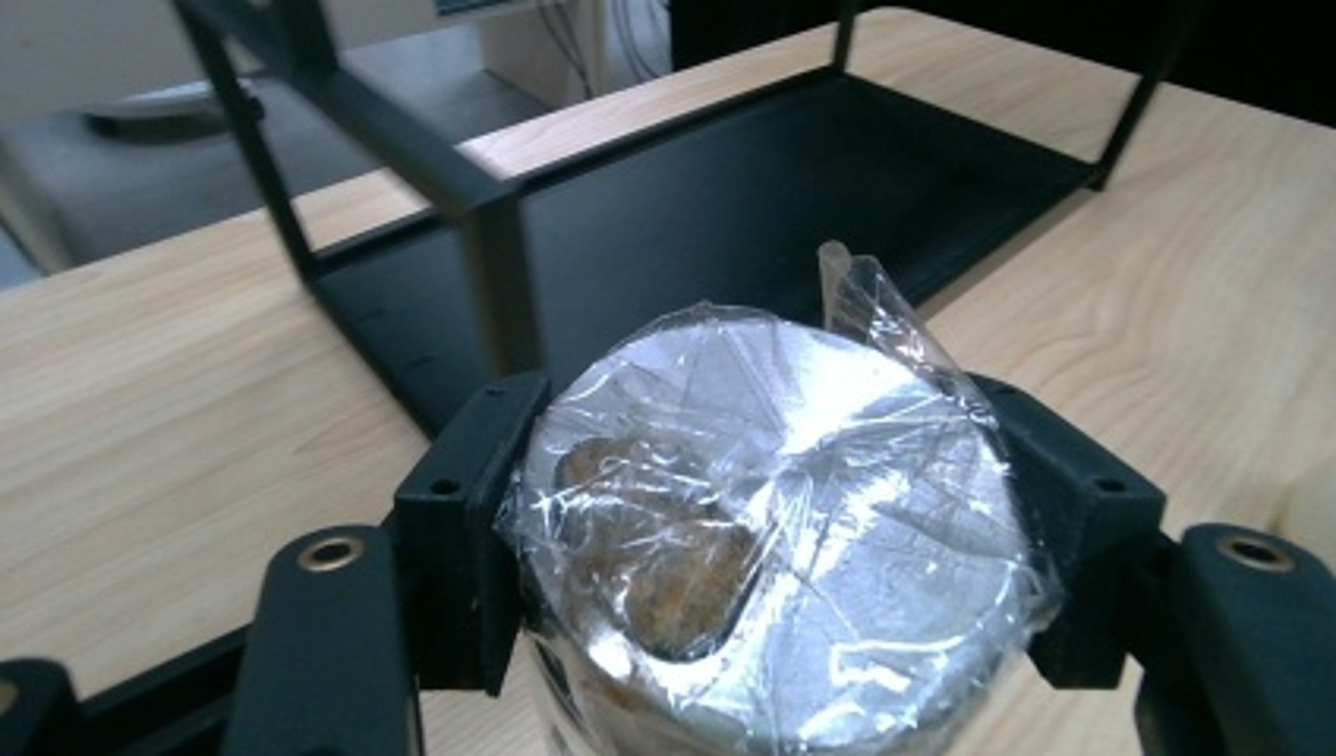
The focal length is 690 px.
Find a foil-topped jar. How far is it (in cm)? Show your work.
Position in the image: (764, 527)
Edge pixels: (505, 529), (1022, 529)
Size in pixels = 1022 − 505 = 517 px
Real size ≈ 5.5 cm
Depth = focal length × real size / size in pixels = 690 × 5.5 / 517 = 7.3 cm
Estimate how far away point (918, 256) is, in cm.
36.5
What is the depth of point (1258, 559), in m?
0.063
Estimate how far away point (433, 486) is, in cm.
7.2
